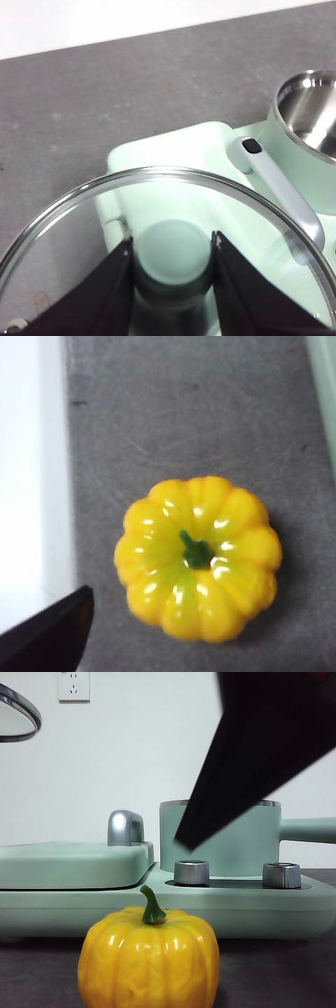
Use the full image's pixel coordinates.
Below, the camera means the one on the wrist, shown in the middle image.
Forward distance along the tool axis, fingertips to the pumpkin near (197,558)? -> Roughly 4.3 cm ahead of the tips.
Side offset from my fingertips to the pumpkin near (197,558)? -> It comes to 0.9 cm to the left.
